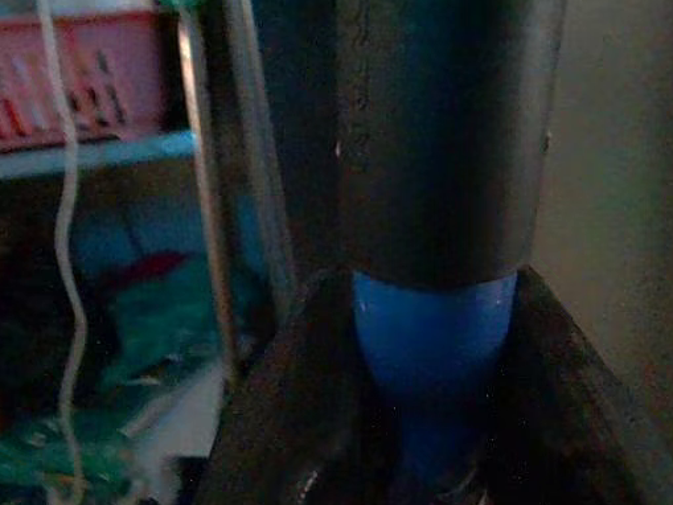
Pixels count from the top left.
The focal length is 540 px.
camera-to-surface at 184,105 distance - 65cm
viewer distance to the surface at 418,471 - 7cm
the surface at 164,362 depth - 77cm
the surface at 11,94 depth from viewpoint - 56cm
